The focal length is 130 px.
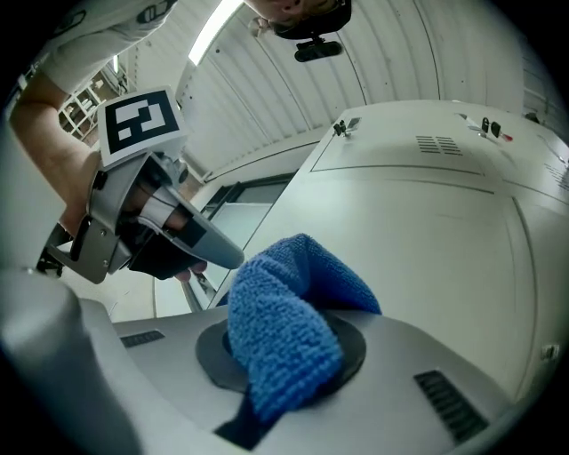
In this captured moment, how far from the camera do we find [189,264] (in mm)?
111

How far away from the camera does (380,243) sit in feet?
0.332

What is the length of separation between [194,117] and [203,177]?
208.6cm

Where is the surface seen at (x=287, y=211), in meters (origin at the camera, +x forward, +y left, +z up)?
(0.190, -0.002, 0.022)

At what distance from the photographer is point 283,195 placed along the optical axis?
0.220 metres

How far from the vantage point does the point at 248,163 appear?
2333mm

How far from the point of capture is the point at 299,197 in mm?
195

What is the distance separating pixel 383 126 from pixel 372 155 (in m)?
0.132

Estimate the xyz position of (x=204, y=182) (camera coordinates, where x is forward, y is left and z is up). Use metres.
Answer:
(3.929, 2.715, 1.455)

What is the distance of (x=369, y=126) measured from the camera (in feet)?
0.770

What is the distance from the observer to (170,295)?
173.6cm

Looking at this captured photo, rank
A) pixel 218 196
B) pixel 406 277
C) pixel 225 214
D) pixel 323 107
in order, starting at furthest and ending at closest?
pixel 218 196 → pixel 225 214 → pixel 323 107 → pixel 406 277

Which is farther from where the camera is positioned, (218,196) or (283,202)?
(218,196)

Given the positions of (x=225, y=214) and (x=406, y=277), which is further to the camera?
(x=225, y=214)

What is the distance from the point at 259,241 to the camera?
18.0 cm

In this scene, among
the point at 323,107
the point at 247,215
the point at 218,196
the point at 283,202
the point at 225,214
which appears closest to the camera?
the point at 283,202

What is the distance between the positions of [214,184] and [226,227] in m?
2.255

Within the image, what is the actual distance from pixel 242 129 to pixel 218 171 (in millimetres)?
1909

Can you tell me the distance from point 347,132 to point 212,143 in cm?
338.2

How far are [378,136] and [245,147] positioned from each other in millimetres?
2738

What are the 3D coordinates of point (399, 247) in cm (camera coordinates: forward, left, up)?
(9.1, -9.3, -1.7)

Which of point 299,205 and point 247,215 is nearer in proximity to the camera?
point 299,205

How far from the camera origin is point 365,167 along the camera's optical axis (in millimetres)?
164
